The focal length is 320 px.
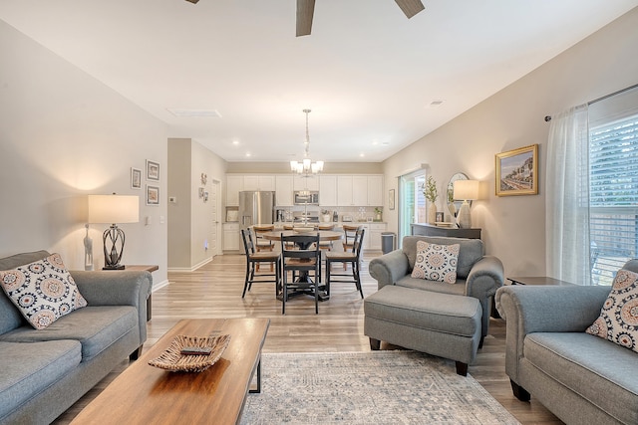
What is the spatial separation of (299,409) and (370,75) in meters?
2.98

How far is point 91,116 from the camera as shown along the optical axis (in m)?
3.38

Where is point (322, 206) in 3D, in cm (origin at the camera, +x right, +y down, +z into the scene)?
(10, -17, 924)

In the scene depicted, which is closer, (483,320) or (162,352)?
(162,352)

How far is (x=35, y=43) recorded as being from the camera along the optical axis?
267cm

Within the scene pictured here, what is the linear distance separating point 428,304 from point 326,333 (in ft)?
3.59

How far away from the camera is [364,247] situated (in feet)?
28.1

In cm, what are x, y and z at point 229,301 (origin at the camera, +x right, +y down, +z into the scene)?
(-115, 115, 416)

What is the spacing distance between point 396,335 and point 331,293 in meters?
2.08

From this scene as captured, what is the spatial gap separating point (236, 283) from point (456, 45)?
433 centimetres

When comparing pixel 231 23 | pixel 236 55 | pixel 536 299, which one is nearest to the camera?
pixel 536 299

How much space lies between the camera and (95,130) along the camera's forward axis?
3.44 m

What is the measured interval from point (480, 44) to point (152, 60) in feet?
9.51

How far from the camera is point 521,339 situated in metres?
1.97

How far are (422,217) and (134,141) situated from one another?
204 inches

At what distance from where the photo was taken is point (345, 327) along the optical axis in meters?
3.26

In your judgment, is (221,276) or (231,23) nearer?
(231,23)

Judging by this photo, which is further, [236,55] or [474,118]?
[474,118]

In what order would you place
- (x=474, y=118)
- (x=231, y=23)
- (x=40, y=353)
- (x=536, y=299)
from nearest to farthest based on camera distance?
(x=40, y=353), (x=536, y=299), (x=231, y=23), (x=474, y=118)

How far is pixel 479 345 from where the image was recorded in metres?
2.73

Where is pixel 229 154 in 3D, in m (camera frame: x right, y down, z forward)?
(-2.21, -1.43, 7.98)

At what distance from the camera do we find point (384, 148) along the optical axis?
732 cm

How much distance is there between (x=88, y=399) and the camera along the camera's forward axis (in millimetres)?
2070
